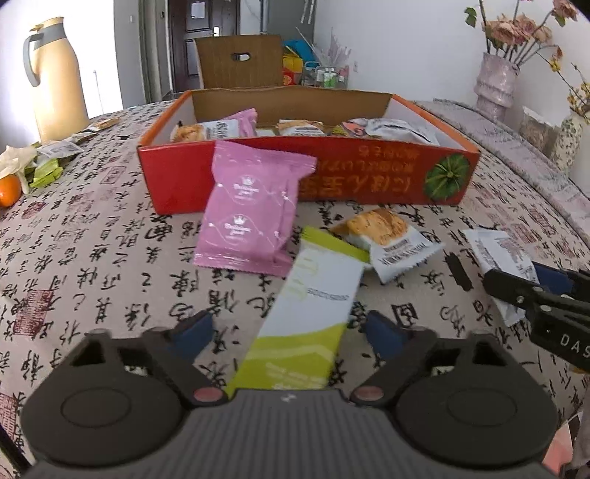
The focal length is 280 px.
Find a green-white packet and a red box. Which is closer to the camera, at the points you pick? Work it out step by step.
Green-white packet: at (313, 313), depth ≈ 14.4 cm
Red box: at (369, 181), depth ≈ 23.4 cm
Comparison: 14.4 < 23.4
Closer to the camera: green-white packet
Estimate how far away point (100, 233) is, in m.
0.212
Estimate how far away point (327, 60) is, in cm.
207.8
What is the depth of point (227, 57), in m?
0.940
